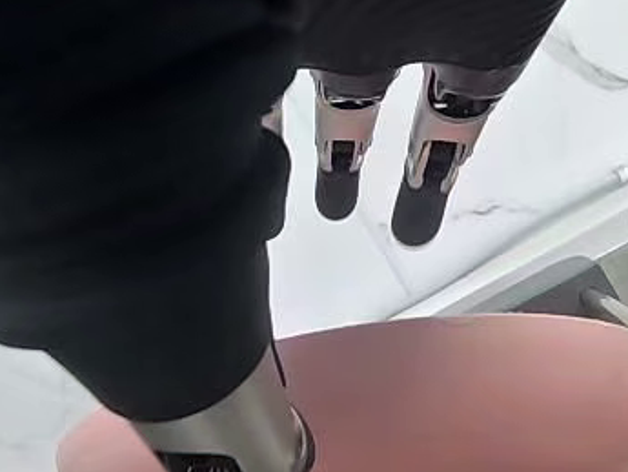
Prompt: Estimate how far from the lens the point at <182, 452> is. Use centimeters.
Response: 7.0 cm or so.

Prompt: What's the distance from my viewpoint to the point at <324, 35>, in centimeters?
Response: Close to 8.2 cm.

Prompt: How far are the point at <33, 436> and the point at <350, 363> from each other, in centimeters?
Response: Just about 46.8 cm.

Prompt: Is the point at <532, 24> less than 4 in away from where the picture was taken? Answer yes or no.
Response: Yes.

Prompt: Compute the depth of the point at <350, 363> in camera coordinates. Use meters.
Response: Somewhere near 0.109 m.

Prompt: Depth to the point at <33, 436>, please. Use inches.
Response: About 18.2 in from the camera.

